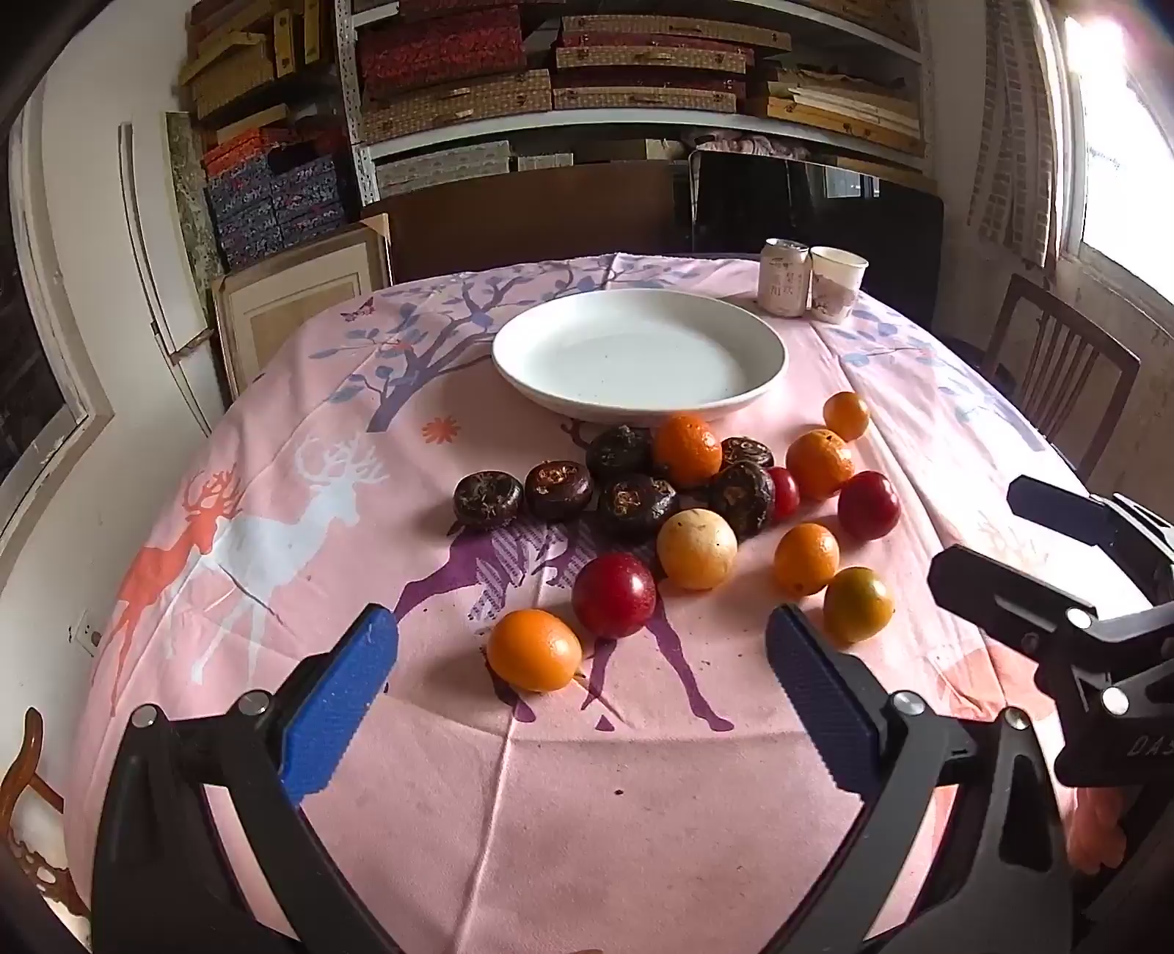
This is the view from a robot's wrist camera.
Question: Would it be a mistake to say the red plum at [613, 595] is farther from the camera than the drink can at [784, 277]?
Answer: Yes

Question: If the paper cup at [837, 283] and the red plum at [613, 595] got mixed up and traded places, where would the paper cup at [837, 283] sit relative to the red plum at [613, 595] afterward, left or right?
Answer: Left

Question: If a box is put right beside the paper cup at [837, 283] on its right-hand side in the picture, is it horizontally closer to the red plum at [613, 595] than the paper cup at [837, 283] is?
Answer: No

